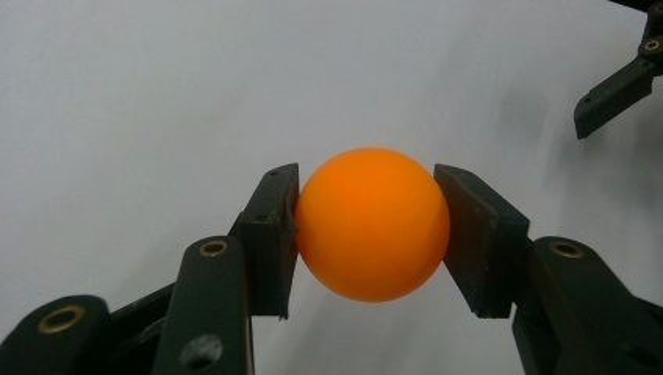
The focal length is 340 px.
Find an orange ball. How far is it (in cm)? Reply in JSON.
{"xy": [371, 213], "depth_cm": 8.3}
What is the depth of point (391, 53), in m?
0.237
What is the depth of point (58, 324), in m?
0.057
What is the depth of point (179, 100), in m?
0.200
